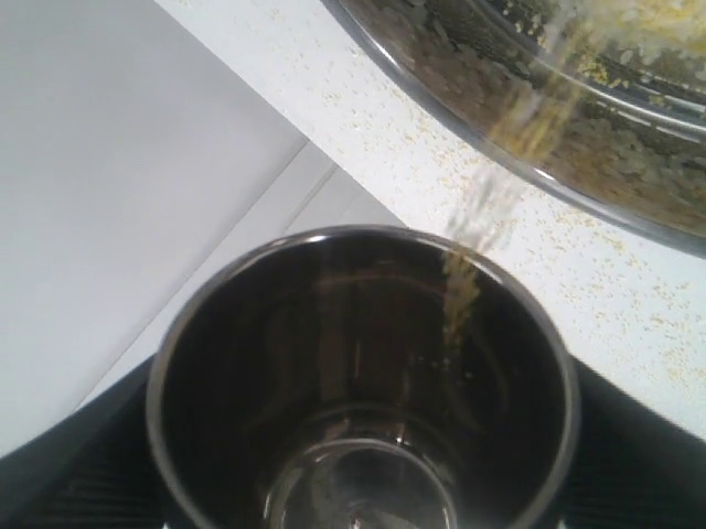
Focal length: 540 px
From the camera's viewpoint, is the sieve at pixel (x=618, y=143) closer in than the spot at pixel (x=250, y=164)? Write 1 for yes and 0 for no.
1
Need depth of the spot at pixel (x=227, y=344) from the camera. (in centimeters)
10.4 centimeters.
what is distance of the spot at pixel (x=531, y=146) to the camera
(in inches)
7.0 inches.
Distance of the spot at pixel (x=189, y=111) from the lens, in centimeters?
83.0 centimeters.
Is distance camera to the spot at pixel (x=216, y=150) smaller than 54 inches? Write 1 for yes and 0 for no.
1
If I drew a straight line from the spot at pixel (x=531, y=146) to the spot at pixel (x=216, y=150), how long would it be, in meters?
0.722 meters.
